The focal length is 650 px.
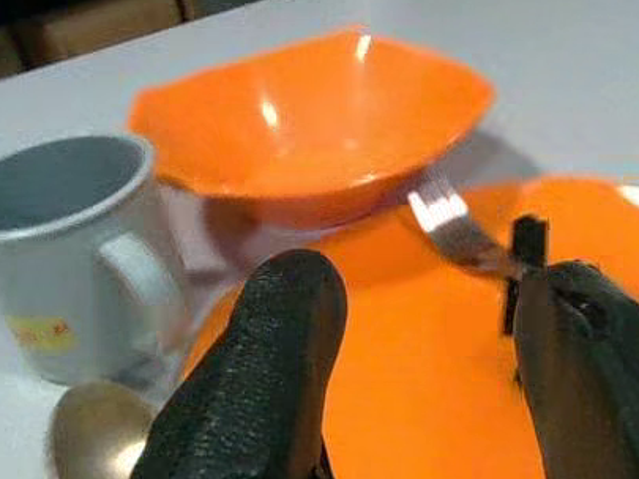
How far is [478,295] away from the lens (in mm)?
275

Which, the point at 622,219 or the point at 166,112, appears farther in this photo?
the point at 166,112

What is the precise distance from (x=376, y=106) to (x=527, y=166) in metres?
0.099

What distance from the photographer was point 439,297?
27.9 centimetres

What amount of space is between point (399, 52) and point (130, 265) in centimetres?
23.2

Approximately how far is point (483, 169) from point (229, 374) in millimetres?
321

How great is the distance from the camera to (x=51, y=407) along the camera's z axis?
0.889 feet

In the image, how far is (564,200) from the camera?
1.012 feet

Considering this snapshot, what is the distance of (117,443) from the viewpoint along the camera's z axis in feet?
0.777

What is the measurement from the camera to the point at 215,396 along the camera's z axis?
6.6 cm

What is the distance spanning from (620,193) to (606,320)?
25.6 centimetres

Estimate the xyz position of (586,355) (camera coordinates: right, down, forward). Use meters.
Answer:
(0.031, 0.013, 0.071)

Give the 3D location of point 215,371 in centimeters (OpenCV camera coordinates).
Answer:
(-1.1, 1.4, 7.0)

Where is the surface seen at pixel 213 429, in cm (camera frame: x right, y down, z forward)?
(-1.0, 1.8, 6.3)

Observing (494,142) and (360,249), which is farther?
(494,142)

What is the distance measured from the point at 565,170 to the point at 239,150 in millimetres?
190

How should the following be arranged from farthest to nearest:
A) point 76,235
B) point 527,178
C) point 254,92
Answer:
point 254,92, point 527,178, point 76,235

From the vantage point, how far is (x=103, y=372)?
0.271 metres

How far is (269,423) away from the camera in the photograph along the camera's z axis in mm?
63

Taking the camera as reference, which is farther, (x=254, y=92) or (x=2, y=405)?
(x=254, y=92)

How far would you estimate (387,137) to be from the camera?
1.267 ft

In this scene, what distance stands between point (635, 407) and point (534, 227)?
9.84 inches

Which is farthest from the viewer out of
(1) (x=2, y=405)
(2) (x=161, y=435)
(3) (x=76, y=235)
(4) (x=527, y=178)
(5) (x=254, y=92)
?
(5) (x=254, y=92)
